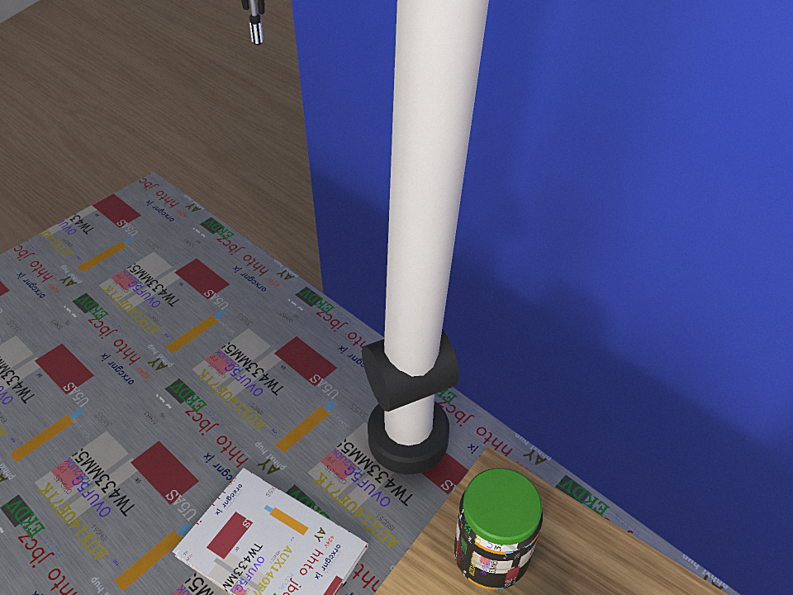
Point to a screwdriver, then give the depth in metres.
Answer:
[255,25], 0.954 metres

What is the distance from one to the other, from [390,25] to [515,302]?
52.5cm

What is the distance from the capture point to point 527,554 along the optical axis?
2.394ft

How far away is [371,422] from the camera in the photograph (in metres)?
0.877

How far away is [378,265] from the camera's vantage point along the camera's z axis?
5.274 ft

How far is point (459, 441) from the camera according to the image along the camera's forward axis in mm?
899

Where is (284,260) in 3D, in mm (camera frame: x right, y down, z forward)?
(-316, -104, 2084)

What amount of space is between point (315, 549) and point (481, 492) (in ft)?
0.667

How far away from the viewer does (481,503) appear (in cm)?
71.3

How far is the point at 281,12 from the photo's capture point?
10.113 feet

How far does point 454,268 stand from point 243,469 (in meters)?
0.678

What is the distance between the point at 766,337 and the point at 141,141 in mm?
2078

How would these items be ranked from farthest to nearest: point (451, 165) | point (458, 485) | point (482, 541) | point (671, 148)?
point (671, 148) → point (458, 485) → point (482, 541) → point (451, 165)

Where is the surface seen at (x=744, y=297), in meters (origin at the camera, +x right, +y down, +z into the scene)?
(0.468, 0.001, 0.991)

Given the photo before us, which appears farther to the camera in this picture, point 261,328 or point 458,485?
point 261,328

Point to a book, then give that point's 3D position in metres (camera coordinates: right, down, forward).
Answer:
[268, 544], at (-0.138, 0.267, 0.799)

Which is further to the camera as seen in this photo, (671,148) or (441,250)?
(671,148)

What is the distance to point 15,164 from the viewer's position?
238.3 cm

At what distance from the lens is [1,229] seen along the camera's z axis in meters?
2.174
